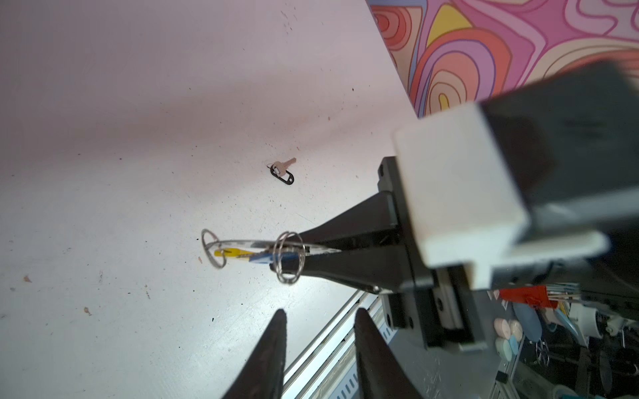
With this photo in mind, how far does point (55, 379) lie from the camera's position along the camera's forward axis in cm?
24.1

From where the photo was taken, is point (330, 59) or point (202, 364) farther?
point (330, 59)

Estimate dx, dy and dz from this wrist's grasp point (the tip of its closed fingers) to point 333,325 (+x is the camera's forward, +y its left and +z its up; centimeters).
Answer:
(32.5, -2.4, -17.6)

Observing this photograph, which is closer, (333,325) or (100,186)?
(100,186)

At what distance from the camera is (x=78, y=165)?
278 millimetres

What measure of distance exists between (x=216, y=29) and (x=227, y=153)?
0.216m

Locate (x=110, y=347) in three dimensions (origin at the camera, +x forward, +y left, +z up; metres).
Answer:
(0.267, 0.252, -0.169)

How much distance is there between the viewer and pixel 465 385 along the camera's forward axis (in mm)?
577

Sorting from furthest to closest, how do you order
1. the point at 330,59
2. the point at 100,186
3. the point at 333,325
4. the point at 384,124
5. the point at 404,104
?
1. the point at 404,104
2. the point at 384,124
3. the point at 330,59
4. the point at 333,325
5. the point at 100,186

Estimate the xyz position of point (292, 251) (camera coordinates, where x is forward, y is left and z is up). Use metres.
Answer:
(0.124, 0.016, -0.029)

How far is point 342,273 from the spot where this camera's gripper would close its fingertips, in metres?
0.030

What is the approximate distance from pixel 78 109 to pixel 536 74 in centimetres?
84.4

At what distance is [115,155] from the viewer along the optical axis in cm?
29.8

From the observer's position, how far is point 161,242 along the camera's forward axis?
0.308 metres

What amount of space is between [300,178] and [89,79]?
0.322 metres

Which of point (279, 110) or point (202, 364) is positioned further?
point (279, 110)

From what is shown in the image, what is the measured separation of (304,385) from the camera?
1.220 feet

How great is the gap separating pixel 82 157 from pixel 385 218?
37.7 centimetres

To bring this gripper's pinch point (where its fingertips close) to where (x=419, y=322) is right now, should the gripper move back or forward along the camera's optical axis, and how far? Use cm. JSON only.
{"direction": "forward", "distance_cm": 2.6}

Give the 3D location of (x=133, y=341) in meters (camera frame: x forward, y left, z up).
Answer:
(0.277, 0.234, -0.169)

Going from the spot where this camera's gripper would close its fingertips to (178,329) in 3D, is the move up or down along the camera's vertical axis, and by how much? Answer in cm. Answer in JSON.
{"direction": "down", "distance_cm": 11.7}

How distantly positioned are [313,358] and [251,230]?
0.235m

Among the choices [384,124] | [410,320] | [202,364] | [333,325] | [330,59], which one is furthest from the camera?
[384,124]

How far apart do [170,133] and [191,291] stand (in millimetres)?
219

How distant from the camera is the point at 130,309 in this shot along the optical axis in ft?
0.920

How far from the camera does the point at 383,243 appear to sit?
0.421 ft

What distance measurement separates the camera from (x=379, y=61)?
626mm
